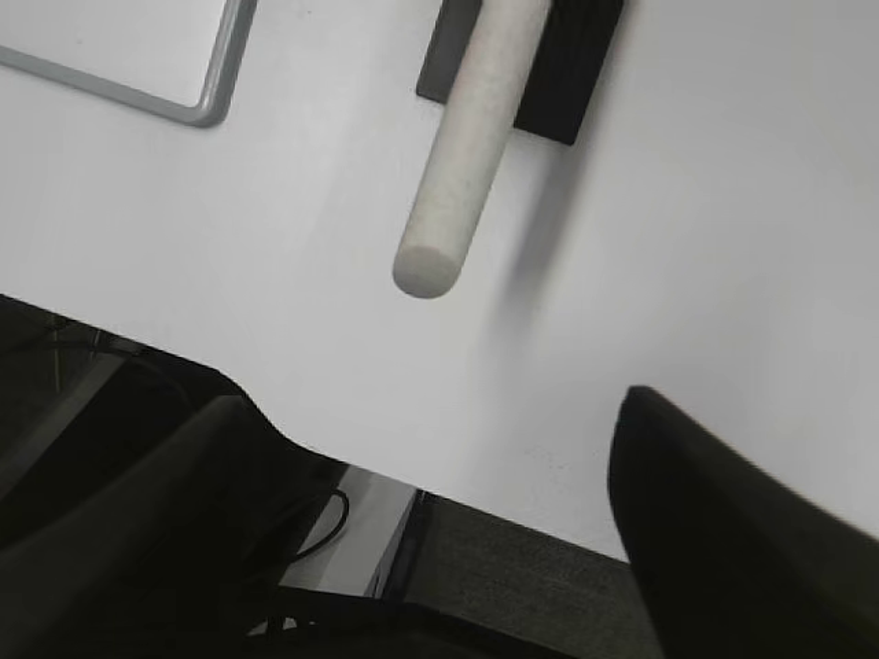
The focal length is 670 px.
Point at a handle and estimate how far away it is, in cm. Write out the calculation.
Location: (496, 67)
Opposite edges: (438, 133), (502, 155)
Apparent span = sqrt((502 - 438)**2 + (155 - 133)**2) = 68 px
Actual span ~ 1.8 cm
Distance = focal length * actual span / apparent span = 670 * 1.8 / 68 = 17.7 cm
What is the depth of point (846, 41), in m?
0.304
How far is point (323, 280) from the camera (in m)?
0.336
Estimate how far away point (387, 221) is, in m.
0.330
